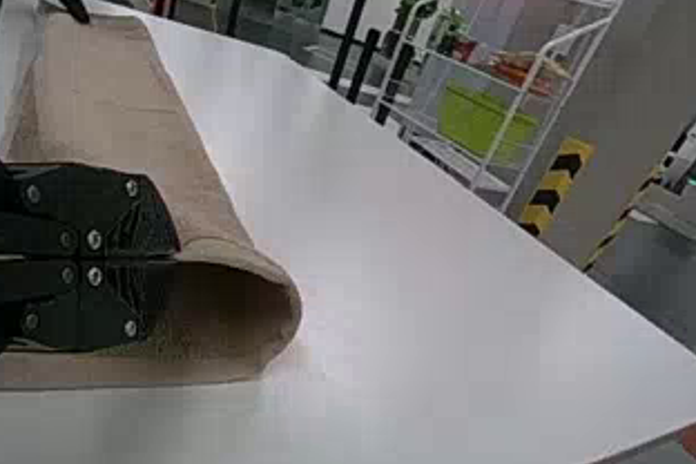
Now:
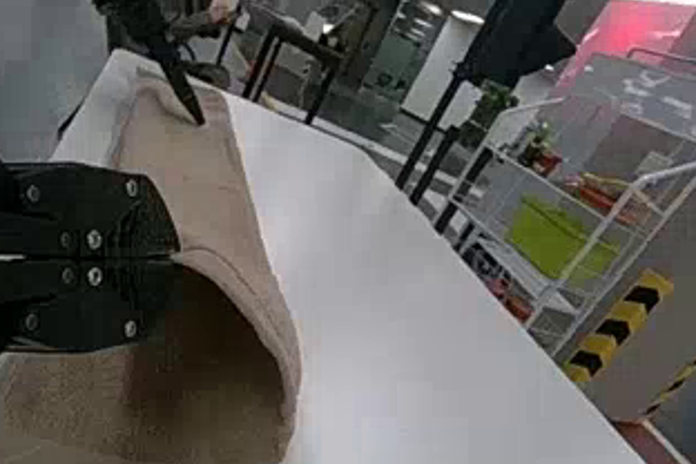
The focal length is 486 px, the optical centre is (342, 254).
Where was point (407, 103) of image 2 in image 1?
[326, 22]
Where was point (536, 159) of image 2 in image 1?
[454, 47]
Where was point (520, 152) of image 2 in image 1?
[438, 43]
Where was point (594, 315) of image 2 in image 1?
[523, 187]
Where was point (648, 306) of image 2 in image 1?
[571, 172]
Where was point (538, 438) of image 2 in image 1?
[454, 230]
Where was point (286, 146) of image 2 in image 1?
[207, 52]
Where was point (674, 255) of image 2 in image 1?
[590, 119]
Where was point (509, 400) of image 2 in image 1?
[430, 211]
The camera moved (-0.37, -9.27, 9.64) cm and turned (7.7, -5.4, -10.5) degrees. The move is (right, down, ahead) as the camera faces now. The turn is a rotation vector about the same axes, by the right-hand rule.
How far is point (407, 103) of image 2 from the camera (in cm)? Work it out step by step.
Match in image 1: (326, 22)
Lens distortion: small
Without the rotation = (326, 22) rotated by (-7.7, 5.4, 10.5) degrees = (406, 102)
Disparity in x = 406 - 407 = -1 px, too small to triangulate
Depth ≈ 1042.8 cm
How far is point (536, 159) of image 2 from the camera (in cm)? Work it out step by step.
Match in image 1: (454, 47)
Lens distortion: small
Without the rotation = (454, 47) rotated by (-7.7, 5.4, 10.5) degrees = (527, 142)
Disparity in y = 142 - 159 = -17 px
Pixels from centre = 142 - 254 = -112 px
Depth = (focal length × move down - pixels from centre × move ahead) / disparity = (486 × (-9.27) - (-112) × 9.64) / (-17) = (-4505.22 - (-1079.68)) / (-17) = -3425.54 / (-17) = 201.5 cm
